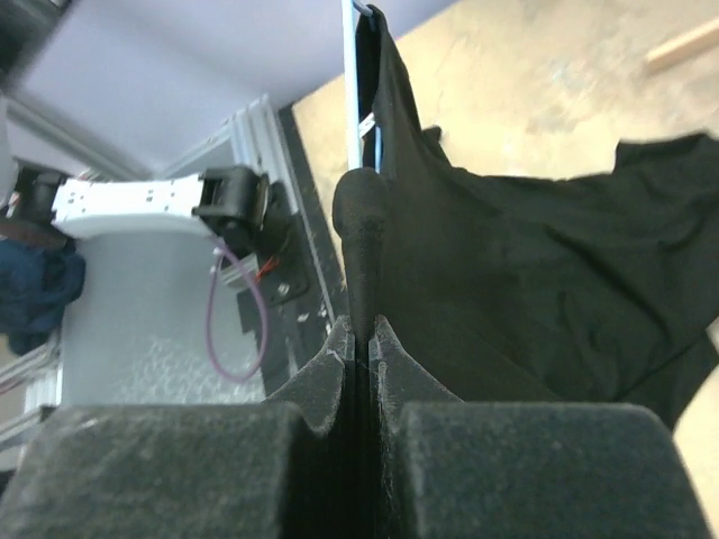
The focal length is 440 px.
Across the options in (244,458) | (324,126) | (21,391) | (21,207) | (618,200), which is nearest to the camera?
(244,458)

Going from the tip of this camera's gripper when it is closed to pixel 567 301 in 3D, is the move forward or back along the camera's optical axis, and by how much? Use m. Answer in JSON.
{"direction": "forward", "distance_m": 0.298}

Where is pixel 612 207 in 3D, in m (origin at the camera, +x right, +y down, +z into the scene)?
(0.260, -0.072, 0.462)

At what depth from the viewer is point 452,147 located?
58.4 centimetres

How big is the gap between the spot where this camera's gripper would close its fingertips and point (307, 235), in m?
0.495

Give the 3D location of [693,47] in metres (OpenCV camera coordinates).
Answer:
(0.363, -0.253, 0.484)

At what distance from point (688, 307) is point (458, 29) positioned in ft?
1.626

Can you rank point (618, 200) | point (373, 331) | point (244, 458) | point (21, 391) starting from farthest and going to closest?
point (21, 391) > point (618, 200) > point (373, 331) > point (244, 458)

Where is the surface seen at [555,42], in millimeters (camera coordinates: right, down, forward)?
(248, -308, 574)

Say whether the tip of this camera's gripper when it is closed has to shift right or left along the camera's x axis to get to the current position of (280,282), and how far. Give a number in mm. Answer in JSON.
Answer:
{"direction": "left", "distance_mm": 119}

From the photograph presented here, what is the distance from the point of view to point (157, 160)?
0.819m

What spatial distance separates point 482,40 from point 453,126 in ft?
0.480

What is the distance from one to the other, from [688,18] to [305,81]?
54.8cm

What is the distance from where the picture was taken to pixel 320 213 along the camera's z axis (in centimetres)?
64.0

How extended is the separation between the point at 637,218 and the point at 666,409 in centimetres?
18.6

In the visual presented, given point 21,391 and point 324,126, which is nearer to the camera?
point 324,126

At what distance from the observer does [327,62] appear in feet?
2.445

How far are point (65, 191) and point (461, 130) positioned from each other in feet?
1.643

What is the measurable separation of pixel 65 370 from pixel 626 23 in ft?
3.248

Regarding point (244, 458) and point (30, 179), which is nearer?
point (244, 458)

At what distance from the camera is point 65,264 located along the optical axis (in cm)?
78.7

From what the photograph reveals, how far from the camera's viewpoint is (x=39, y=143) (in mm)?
708

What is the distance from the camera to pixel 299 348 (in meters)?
0.570

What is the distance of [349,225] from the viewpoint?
13.8 cm

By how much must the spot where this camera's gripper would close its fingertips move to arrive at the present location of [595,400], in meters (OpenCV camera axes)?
(0.211, 0.098, 0.250)

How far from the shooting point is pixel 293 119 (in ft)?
2.425

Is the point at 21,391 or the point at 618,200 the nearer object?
the point at 618,200
